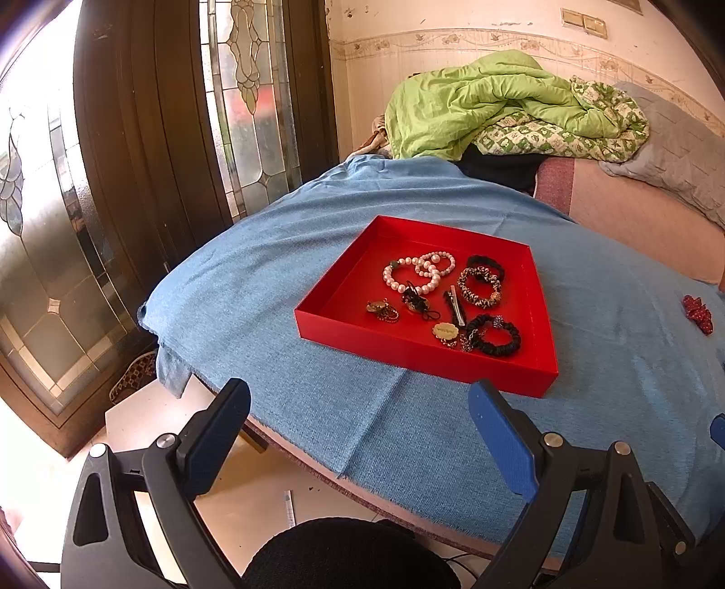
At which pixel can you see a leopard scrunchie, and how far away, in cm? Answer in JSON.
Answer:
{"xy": [477, 285], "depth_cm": 32.2}

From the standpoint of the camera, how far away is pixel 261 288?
0.338 meters

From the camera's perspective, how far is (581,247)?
42.3cm

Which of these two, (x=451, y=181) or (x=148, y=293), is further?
(x=148, y=293)

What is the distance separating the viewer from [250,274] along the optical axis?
14.26 inches

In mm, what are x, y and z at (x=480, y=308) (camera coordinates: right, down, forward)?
(134, 6, 291)

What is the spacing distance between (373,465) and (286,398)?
97 mm

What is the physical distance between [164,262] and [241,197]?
353 millimetres

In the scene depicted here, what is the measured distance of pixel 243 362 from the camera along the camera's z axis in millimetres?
264

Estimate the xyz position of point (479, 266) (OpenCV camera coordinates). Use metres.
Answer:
(0.163, -0.051, 0.357)

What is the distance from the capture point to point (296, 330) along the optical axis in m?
0.283

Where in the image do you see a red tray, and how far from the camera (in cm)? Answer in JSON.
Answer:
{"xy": [344, 290], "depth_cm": 32.2}

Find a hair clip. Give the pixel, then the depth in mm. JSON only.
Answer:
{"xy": [455, 306], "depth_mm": 286}

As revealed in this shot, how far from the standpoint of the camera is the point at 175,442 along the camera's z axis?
0.209ft

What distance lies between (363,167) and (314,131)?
1.625 feet

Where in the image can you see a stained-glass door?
(113, 181)

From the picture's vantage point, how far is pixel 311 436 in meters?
0.208

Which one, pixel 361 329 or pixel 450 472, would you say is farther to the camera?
pixel 361 329

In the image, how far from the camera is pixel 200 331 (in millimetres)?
300

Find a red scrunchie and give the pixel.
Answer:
(698, 312)

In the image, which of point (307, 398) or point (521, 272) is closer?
point (307, 398)

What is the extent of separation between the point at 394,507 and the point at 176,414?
47.3 centimetres
